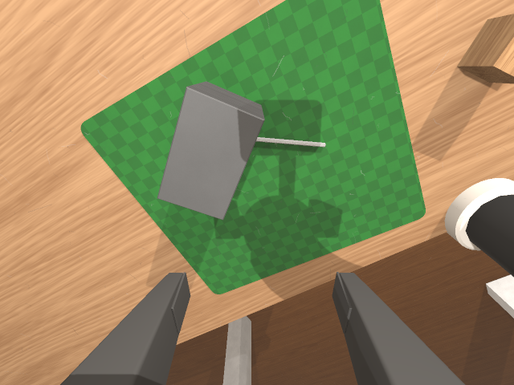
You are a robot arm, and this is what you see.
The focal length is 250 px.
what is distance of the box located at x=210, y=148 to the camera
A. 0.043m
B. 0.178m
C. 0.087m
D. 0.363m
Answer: B.
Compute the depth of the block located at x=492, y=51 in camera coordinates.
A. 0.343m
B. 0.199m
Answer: B.
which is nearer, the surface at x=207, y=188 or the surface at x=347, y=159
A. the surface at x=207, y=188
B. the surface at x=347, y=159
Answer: A.
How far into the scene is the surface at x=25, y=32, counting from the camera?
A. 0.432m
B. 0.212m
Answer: B.
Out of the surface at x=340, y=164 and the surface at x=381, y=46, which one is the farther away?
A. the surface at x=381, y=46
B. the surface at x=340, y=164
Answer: B.
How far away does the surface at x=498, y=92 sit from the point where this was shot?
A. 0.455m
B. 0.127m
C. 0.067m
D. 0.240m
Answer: D.
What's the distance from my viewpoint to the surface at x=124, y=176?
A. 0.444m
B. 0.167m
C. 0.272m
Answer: C.
